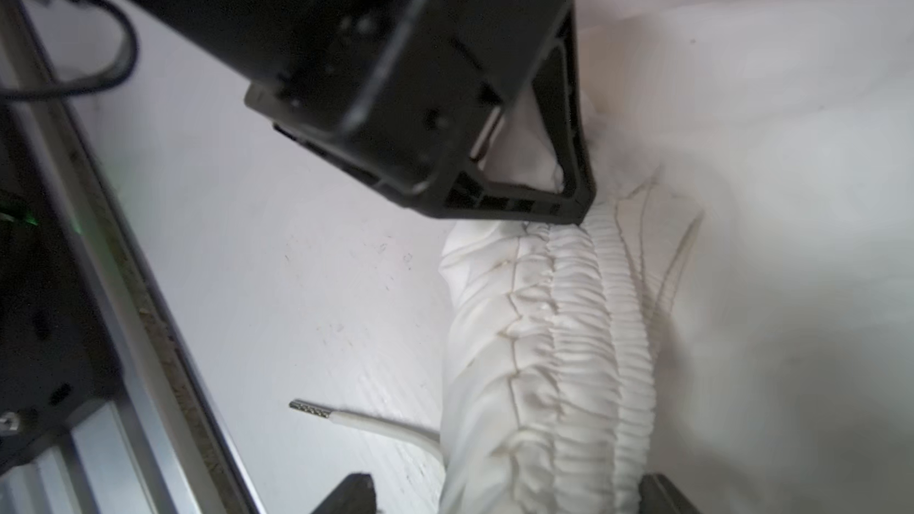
> Ignoring left-right and up-down, how far ahead of the fingers along the tool axis is the white drawstring located at (373, 427)? Round it.
5 centimeters
> With respect to the gripper, is the white drawstring located at (373, 427) located on the left or on the right?
A) right B) left
B
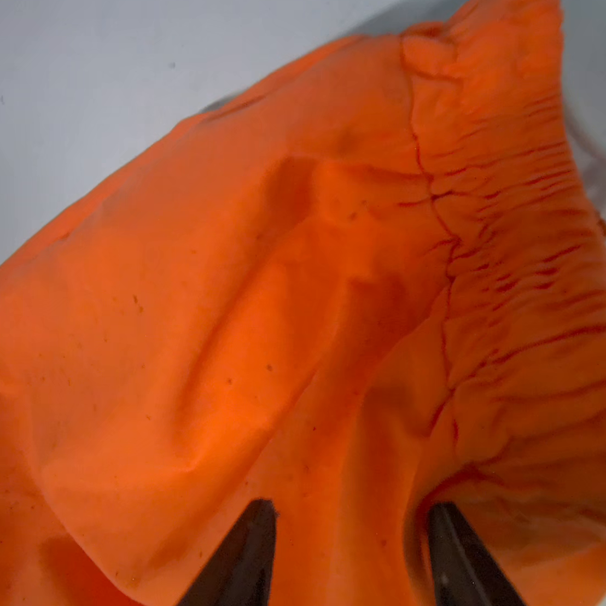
> Ignoring left-right and up-down, how far ahead of the fingers along the tool axis is the gathered waistband located at (531, 268)?
A) 5 centimeters B) 4 centimeters
B
> With respect to the gripper, is the gathered waistband located at (531, 268) located on the left or on the right?
A) right B) left
A
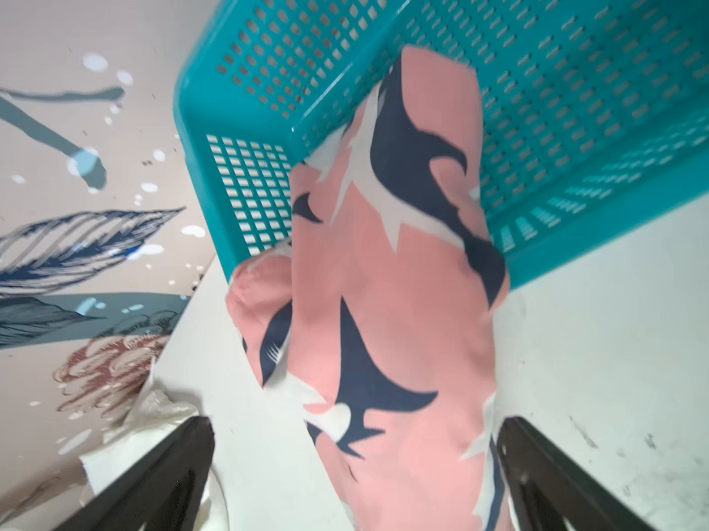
> Ignoring left-right and up-down, how far ahead of the fingers along the tool axis is the basket located at (620, 109)?
A) 49 centimeters B) 15 centimeters C) 8 centimeters D) 27 centimeters
B
> With respect to the gripper, is the basket located at (620, 109) located on the left or on the right?
A) right B) left
A
